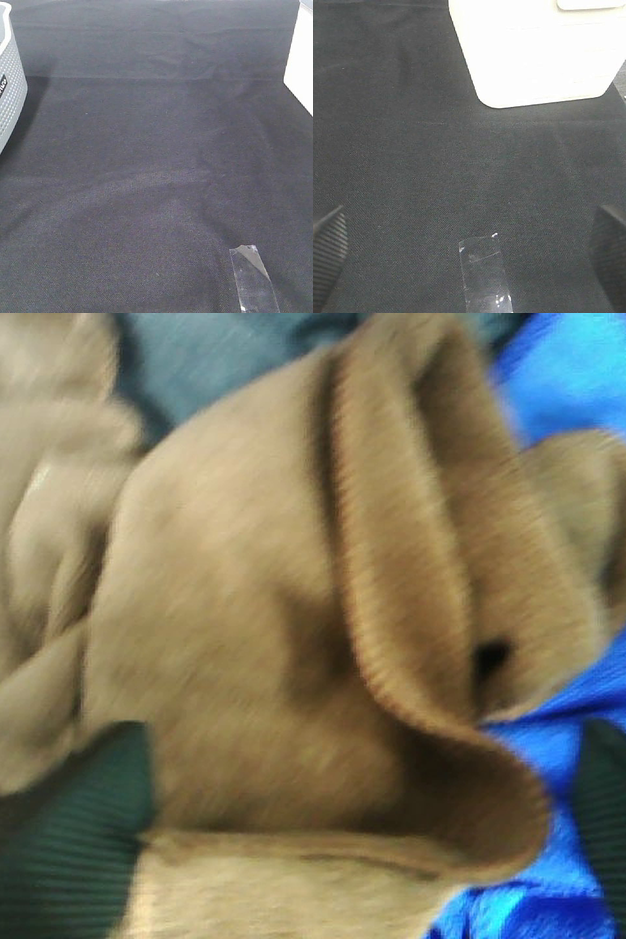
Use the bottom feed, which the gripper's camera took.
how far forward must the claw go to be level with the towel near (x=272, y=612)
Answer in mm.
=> 15 mm
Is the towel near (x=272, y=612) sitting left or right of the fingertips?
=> left
